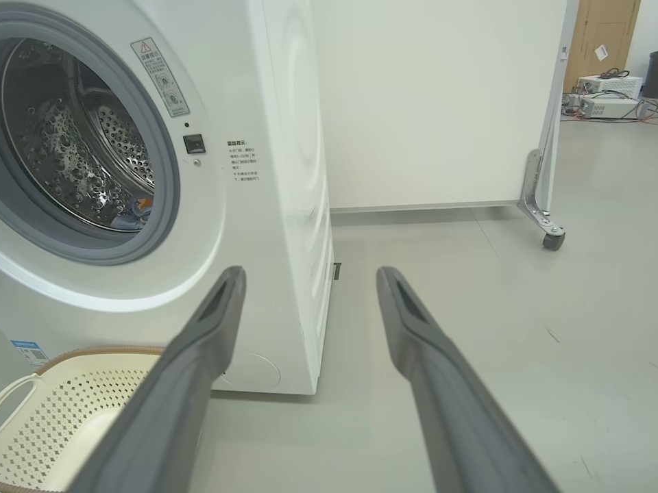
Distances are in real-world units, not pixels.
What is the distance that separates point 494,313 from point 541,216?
39.9cm

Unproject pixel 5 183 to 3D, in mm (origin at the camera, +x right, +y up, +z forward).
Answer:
(-454, 89, 425)

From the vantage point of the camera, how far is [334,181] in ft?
3.365

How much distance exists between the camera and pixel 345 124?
92.8cm

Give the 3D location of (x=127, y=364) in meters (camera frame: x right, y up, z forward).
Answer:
(-0.335, -0.197, 0.533)

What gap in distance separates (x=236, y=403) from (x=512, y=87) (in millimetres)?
942

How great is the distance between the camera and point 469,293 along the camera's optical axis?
807mm

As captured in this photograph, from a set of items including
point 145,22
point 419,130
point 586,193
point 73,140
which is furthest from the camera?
point 586,193

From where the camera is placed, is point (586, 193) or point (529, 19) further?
point (586, 193)

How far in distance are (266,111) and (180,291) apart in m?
0.280

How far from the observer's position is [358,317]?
2.486 feet

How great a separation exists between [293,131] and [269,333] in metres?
0.279

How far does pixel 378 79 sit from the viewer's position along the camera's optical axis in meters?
0.862

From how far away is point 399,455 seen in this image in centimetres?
50.3

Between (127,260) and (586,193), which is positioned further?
(586,193)

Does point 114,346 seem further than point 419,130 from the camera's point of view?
No

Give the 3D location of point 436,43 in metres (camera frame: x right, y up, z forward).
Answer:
(0.250, 0.477, 0.811)

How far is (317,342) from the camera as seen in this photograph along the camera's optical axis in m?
0.564

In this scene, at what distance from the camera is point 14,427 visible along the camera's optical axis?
43.5cm

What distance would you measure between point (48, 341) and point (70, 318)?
9.7 cm

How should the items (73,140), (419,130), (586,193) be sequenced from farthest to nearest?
(586,193) → (419,130) → (73,140)

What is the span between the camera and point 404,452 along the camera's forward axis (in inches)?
20.02

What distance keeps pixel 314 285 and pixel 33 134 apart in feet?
1.732
